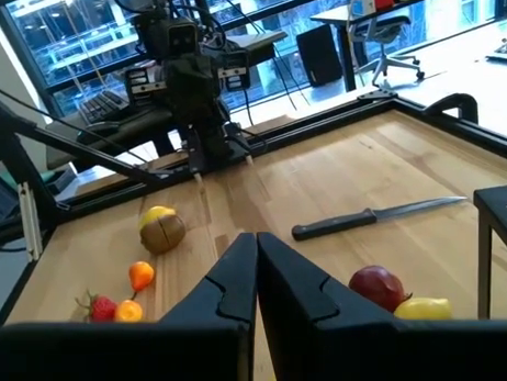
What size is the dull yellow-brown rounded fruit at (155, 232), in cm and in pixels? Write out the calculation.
Physical span ~ 6.5 cm
Edge pixels: (142, 243), (178, 216)
Span in the image = sqrt((178 - 142)**2 + (243 - 216)**2) = 45 px
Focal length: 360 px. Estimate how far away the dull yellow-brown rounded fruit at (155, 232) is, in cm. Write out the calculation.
Distance = focal length * physical span / span in the image = 360 * 6.5 / 45 = 52.0 cm
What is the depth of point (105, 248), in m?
0.59
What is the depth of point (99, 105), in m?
1.17
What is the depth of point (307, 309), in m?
0.06
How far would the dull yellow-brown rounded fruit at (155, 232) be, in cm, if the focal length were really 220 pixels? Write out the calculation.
Distance = focal length * physical span / span in the image = 220 * 6.5 / 45 = 31.8 cm
